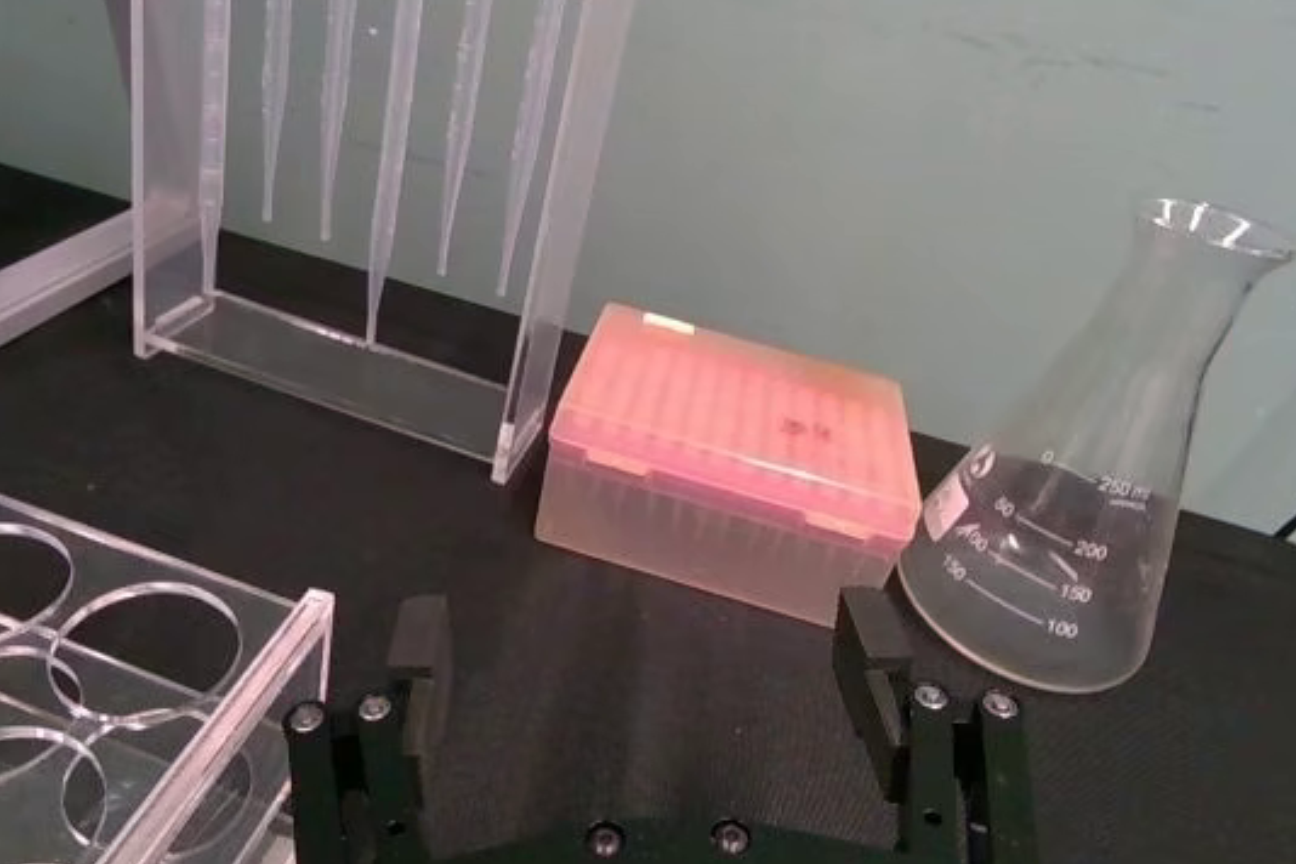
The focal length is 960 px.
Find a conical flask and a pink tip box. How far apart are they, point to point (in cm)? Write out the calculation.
Conical flask: at (1078, 489), depth: about 28.7 cm
Pink tip box: at (731, 462), depth: about 29.3 cm
Offset across the image: about 10.4 cm
Depth offset = 29.3 - 28.7 = 0.6 cm
Distance = sqrt(offset across the image^2 + depth offset^2) = sqrt(10.4^2 + 0.6^2) = 10.4 cm
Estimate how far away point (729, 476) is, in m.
0.295
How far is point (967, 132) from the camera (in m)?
0.667
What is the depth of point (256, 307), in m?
0.395
